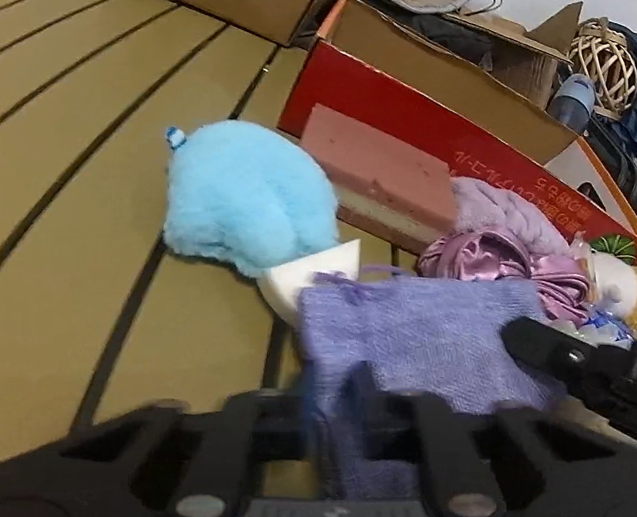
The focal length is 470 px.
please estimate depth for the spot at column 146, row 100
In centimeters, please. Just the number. 27.1
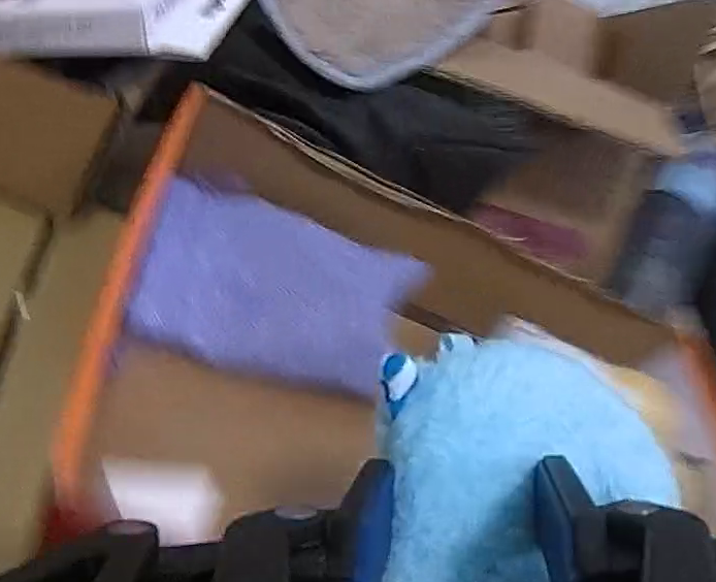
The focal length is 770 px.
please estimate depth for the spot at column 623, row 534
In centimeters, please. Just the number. 10.2
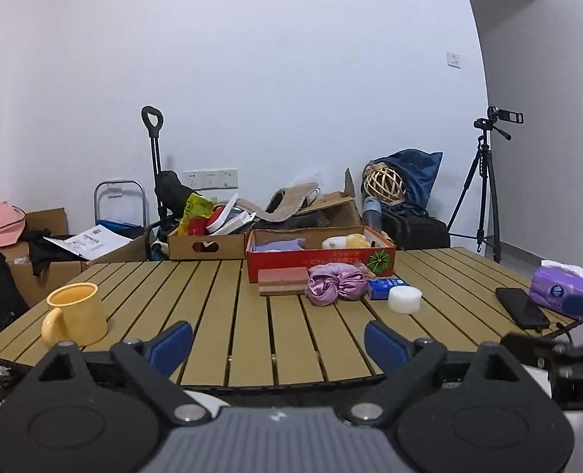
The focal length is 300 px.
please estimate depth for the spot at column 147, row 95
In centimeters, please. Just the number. 125.1
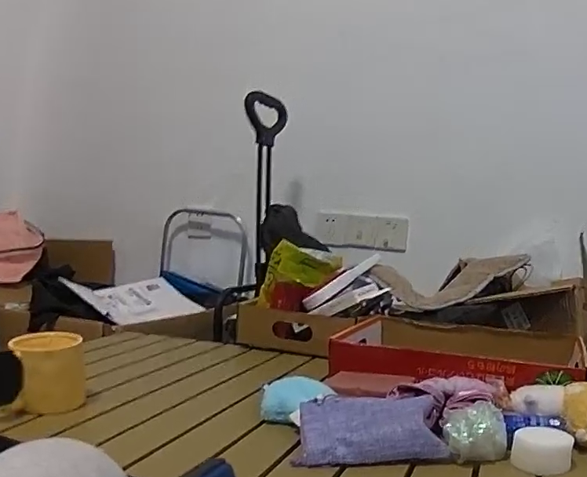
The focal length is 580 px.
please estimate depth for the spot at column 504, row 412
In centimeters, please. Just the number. 57.7
